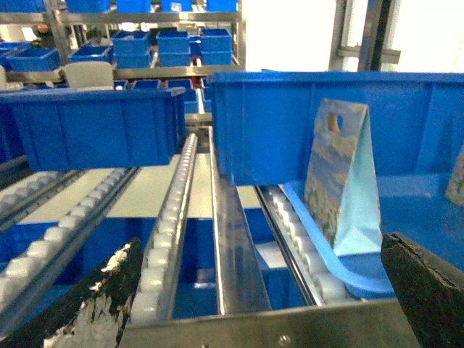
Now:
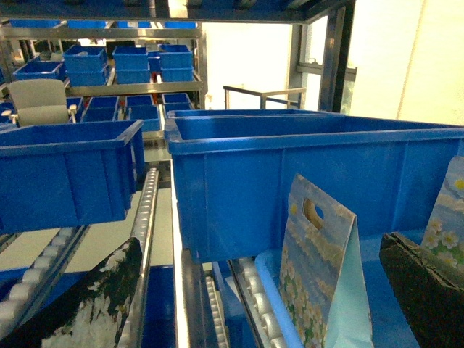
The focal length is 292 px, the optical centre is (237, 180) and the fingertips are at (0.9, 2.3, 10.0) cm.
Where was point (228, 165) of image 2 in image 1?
[263, 96]
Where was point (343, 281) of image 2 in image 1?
[355, 165]
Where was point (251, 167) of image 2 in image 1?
[284, 99]
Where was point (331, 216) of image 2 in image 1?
[349, 116]
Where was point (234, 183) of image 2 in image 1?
[267, 113]
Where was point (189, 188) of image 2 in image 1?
[229, 114]
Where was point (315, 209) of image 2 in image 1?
[336, 121]
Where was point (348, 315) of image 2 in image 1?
[359, 202]
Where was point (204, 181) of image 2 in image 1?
[242, 109]
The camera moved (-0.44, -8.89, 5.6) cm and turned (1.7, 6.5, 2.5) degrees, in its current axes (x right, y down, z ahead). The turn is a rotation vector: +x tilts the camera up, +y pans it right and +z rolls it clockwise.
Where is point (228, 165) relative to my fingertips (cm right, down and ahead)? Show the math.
In image 1: (263, 96)
Lens distortion: small
Without the rotation = (263, 96) rotated by (-1.7, -6.5, -2.5) degrees = (226, 105)
Shift in y = 105 − 165 = -60 px
Pixels from centre = 105 − 180 = -75 px
Depth = (focal length × move down − pixels from centre × move ahead) ÷ shift = (292 × (-8.89) − (-75) × 5.6) ÷ (-60) = (-2595.88 − (-420)) ÷ (-60) = -2175.88 ÷ (-60) = 36.3 cm
Right of the camera = (x − centre x) × depth ÷ focal length = (228 − 237) × 36.3 ÷ 292 = -1.1 cm
Down from the camera = (y − centre y) × depth ÷ focal length = (165 − 180) × 36.3 ÷ 292 = -1.9 cm
Offset = (right, down, depth) − fingertips = (-1.1, -1.9, 36.3) − (0.9, 2.3, 10.0) = (-2.0, -4.2, 26.3) cm
Between the fingers? no
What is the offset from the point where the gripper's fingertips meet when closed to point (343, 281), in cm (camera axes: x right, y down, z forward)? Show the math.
In image 1: (355, 165)
Lens distortion: small
Without the rotation = (355, 165) rotated by (-1.7, -6.5, -2.5) degrees = (317, 170)
Shift in y = 170 − 281 = -111 px
Pixels from centre = 170 − 180 = -10 px
Depth = (focal length × move down − pixels from centre × move ahead) ÷ shift = (292 × (-8.89) − (-10) × 5.6) ÷ (-111) = (-2595.88 − (-56)) ÷ (-111) = -2539.88 ÷ (-111) = 22.9 cm
Right of the camera = (x − centre x) × depth ÷ focal length = (343 − 237) × 22.9 ÷ 292 = 8.3 cm
Down from the camera = (y − centre y) × depth ÷ focal length = (281 − 180) × 22.9 ÷ 292 = 7.9 cm
Offset = (right, down, depth) − fingertips = (8.3, 7.9, 22.9) − (0.9, 2.3, 10.0) = (7.4, 5.6, 12.9) cm
Between the fingers? no
